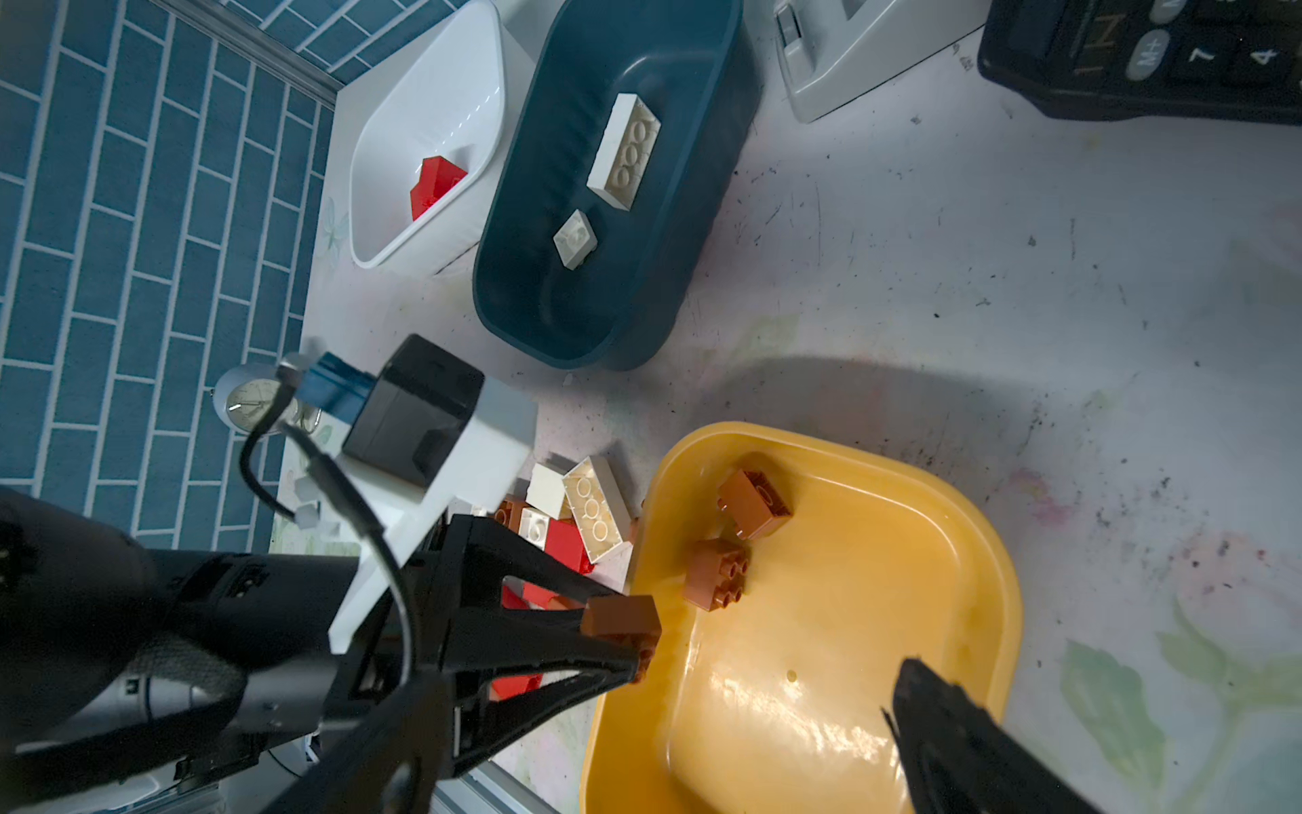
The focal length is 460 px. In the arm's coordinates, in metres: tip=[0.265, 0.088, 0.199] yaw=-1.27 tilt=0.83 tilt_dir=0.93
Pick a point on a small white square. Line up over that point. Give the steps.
Small white square: pixel (576, 241)
Where the gripper would land: (840, 576)
Offset right in the picture ≈ -0.184 m
Offset up in the picture ≈ 0.233 m
Picture right, in the arm's axes = (cos(yaw), sin(yaw)) = (cos(-1.27), sin(-1.27)) = (0.296, -0.955)
Picture up, in the arm's axes = (-sin(yaw), cos(yaw)) = (0.955, 0.296)
Move = offset right × picture right + offset up × picture up = -0.184 × (0.296, -0.955) + 0.233 × (0.955, 0.296) = (0.168, 0.245) m
New position = tip + move = (0.265, 0.088) + (0.168, 0.245) = (0.433, 0.333) m
Length of the move = √(0.168² + 0.245²) = 0.297 m
Lined up to begin with (within 0.02 m)? 0.297 ≥ 0.02, so no
